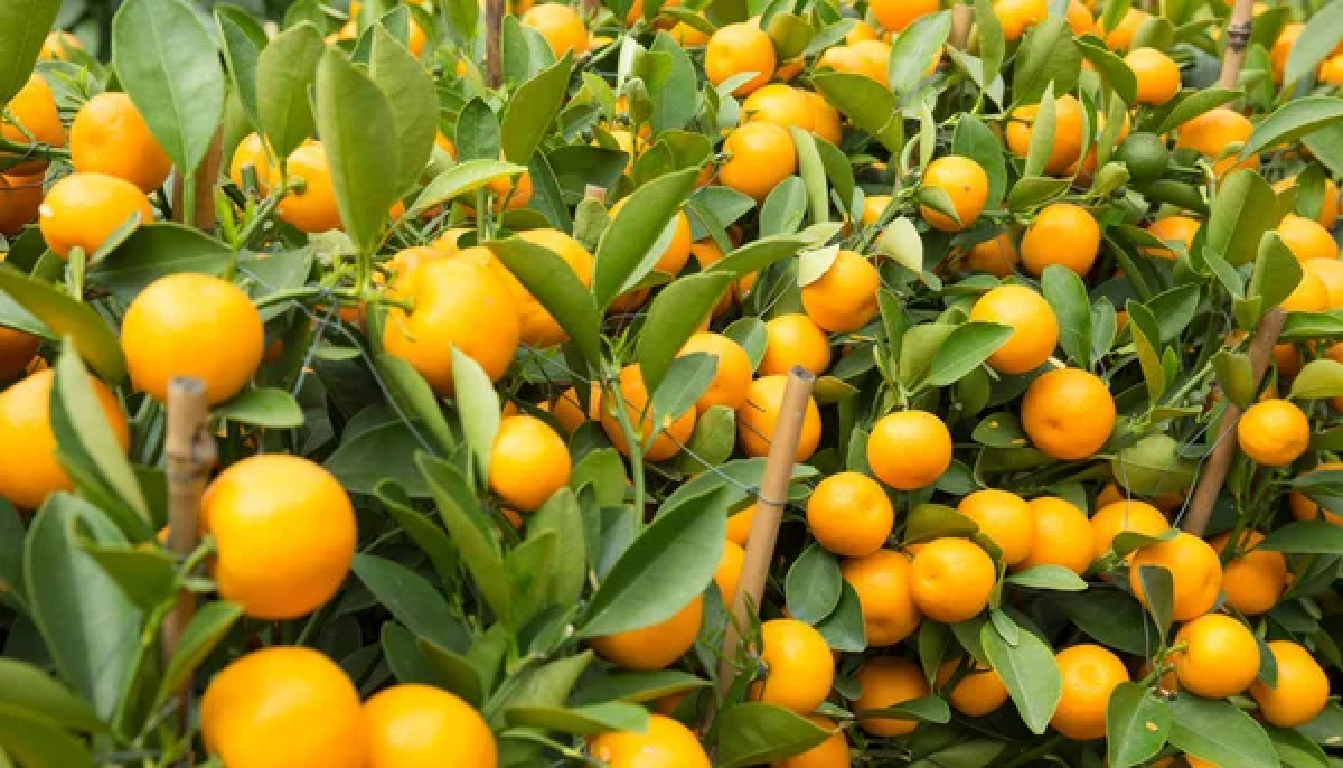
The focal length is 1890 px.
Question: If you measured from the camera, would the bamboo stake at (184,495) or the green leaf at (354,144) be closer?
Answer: The bamboo stake.

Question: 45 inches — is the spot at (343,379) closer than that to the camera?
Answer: Yep.

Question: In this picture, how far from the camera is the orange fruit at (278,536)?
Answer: About 51.2 centimeters.

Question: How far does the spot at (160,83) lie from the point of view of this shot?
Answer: About 63.9 centimeters.

